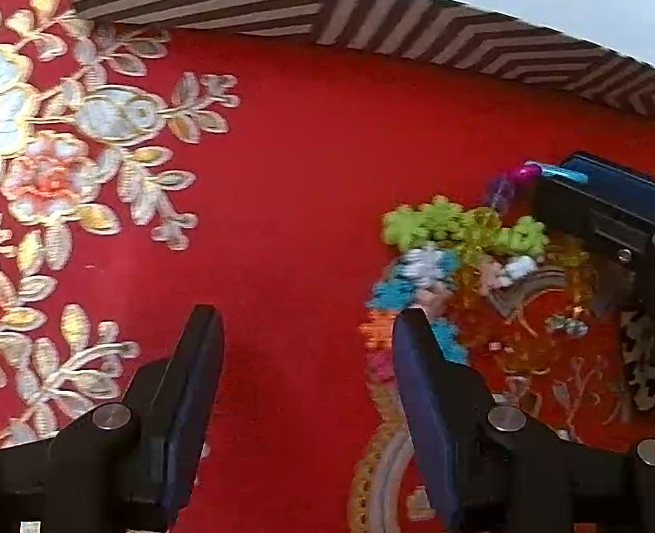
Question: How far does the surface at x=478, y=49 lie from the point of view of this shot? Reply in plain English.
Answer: The camera is 155 mm from the surface at x=478, y=49.

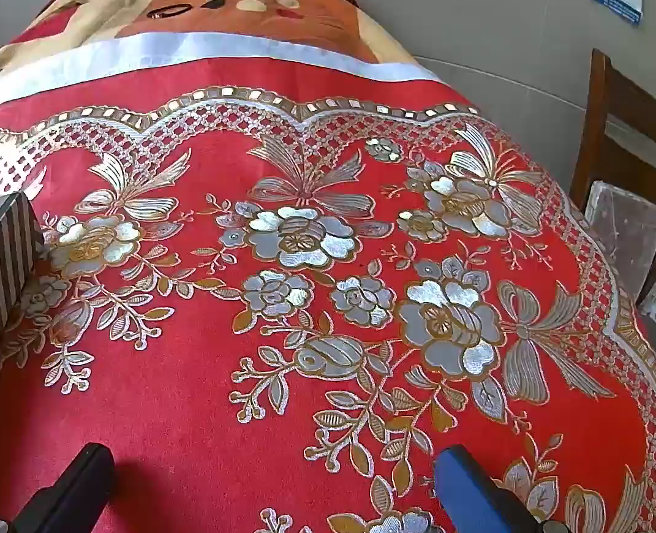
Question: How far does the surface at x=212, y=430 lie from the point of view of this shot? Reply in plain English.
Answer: The camera is 108 mm from the surface at x=212, y=430.

